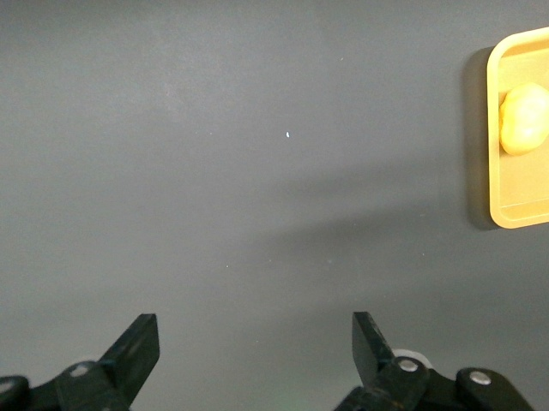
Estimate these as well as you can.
- Locate the potato with one point.
- (x=523, y=118)
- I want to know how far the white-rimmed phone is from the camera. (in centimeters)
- can't see any white-rimmed phone
